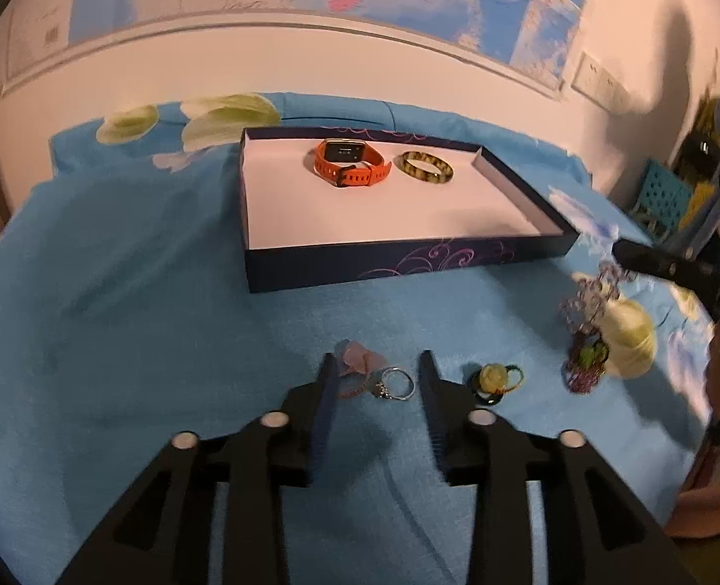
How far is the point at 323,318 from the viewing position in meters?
0.16

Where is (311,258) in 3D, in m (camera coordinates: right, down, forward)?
(-0.025, -0.018, 0.160)

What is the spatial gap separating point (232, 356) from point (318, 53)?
35.0cm

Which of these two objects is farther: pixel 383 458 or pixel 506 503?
pixel 383 458

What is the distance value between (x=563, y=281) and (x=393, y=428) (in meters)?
0.21

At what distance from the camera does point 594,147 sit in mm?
516

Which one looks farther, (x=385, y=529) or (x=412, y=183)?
(x=412, y=183)

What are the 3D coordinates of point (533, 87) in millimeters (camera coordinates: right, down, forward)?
(296, -355, 379)

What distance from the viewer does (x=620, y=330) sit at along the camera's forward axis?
0.20 meters

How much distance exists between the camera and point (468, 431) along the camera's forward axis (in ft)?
0.24

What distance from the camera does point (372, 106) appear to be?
34.5 cm

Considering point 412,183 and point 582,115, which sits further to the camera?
point 582,115

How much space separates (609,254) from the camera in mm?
300

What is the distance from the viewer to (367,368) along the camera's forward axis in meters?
0.15

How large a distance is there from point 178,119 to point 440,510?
16.45 inches

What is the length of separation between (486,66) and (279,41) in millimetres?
301

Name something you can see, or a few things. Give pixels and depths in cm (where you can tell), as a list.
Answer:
- orange watch (352, 162)
- silver ring (397, 385)
- pale pink charm (361, 357): 15.1 cm
- dark blue tray (403, 268): 19.2 cm
- blue flowered cloth (124, 339): 12.5 cm
- mottled yellow bangle (428, 168)

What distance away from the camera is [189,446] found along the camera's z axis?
65 mm
